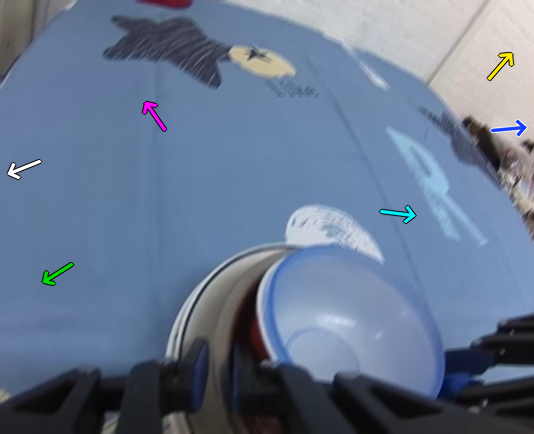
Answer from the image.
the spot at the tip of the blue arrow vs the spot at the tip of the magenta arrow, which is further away the spot at the tip of the blue arrow
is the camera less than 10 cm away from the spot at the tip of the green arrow no
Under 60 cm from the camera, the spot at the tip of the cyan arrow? yes
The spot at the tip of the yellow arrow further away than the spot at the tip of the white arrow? yes
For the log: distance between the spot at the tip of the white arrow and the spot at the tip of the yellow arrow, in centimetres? 124.8 cm
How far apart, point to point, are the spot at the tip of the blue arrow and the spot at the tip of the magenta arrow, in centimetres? 141.1 cm
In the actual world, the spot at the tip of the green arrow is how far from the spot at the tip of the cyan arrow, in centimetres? 38.6 cm
